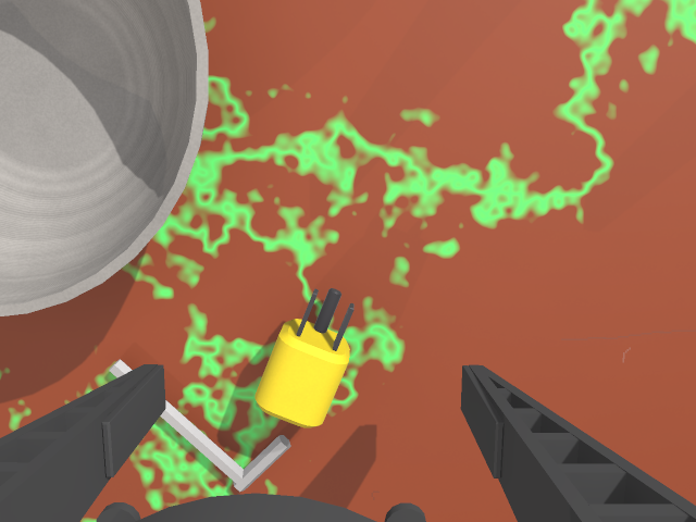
the charger seen at (306, 367) range from camera (centimeters)	17.5
depth of the bowl seen at (92, 137) (centimeters)	18.6
measured depth of the hex key seen at (214, 451) (centimeters)	20.5
measured distance the spot at pixel (579, 307) to the charger seen at (306, 367) (centimeters)	9.9
lens-to-spot at pixel (579, 307) distance (centimeters)	19.6
